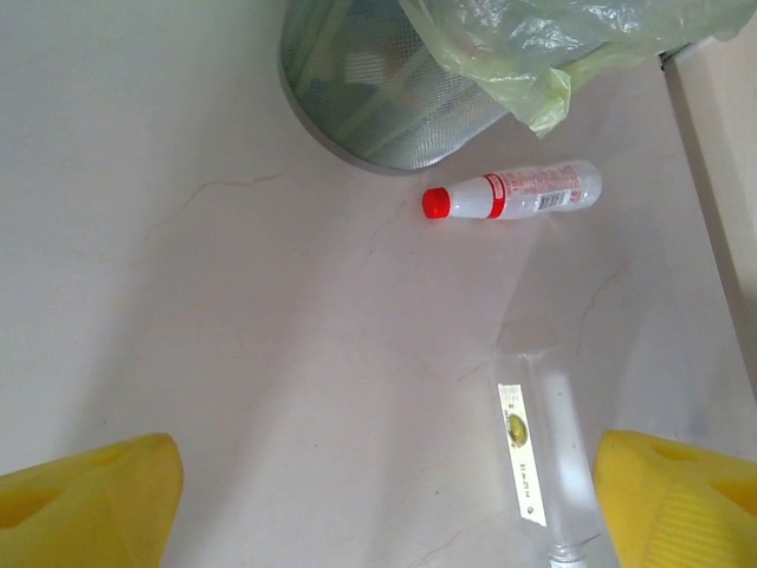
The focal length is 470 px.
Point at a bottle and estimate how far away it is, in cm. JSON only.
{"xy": [526, 192], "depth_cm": 47.5}
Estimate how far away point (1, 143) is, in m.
0.336
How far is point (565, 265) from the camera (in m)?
0.544
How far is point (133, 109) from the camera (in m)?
0.381
